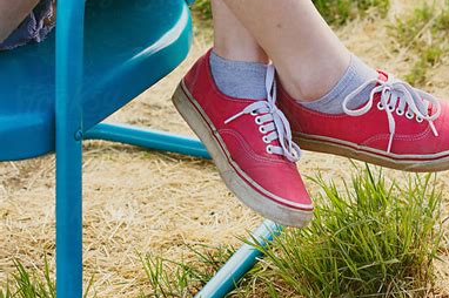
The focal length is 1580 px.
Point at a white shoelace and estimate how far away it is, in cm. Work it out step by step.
Location: (397, 101)
Endpoints: (348, 94), (440, 110)
Span in pixels = √((440 − 348)² + (110 − 94)²) = 93 px
Real span ≈ 10.7 cm
Distance from the camera = focal length × real span / span in pixels = 1580 × 10.7 / 93 = 181.8 cm
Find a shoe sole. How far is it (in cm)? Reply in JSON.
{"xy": [403, 161], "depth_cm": 181.6}
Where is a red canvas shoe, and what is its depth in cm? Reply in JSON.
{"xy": [395, 127], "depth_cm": 180.9}
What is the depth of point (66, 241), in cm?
166.6
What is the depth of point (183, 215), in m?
2.135
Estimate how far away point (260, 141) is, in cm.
177.3
